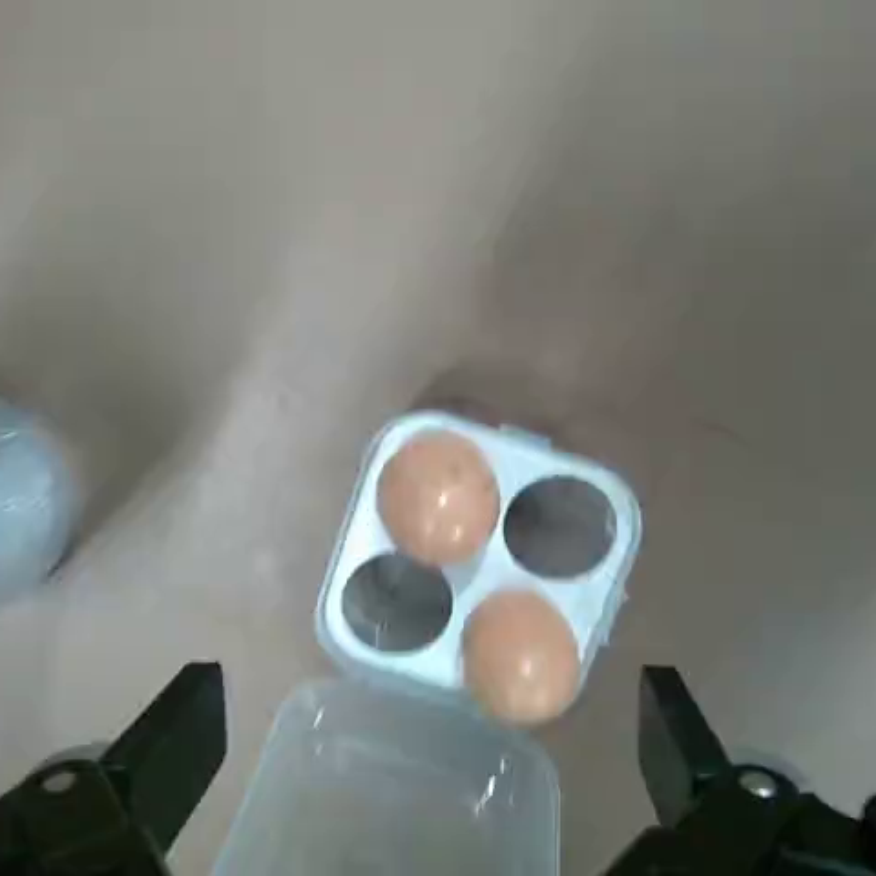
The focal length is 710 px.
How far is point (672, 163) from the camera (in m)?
0.27
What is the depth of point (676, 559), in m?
0.29
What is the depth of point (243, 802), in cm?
30.8
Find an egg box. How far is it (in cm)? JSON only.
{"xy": [391, 612], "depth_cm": 27.3}
